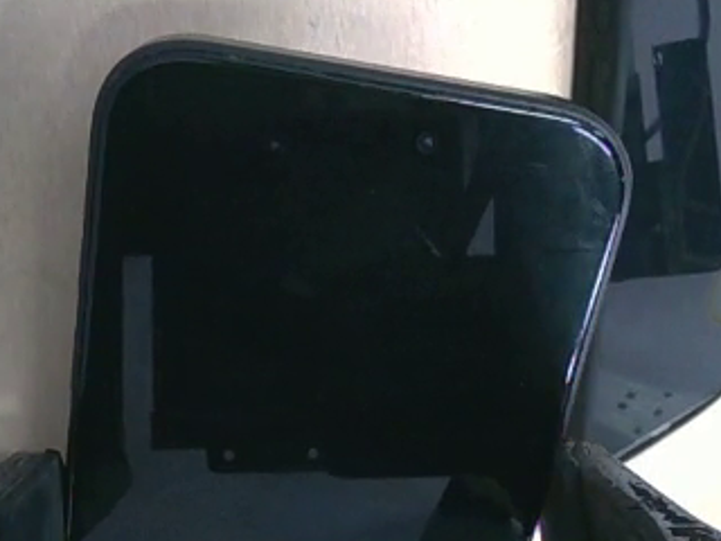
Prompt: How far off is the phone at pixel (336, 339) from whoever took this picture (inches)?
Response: It's roughly 5.2 inches from the lens.

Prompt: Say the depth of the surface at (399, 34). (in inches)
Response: Around 6.7 inches.

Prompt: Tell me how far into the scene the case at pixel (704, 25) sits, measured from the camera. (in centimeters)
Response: 21.2 centimeters from the camera.

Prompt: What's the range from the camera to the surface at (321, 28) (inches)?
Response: Its depth is about 6.3 inches.

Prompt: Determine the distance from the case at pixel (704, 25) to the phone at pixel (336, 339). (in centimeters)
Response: It's about 12.9 centimeters.

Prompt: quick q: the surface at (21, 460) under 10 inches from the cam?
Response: yes

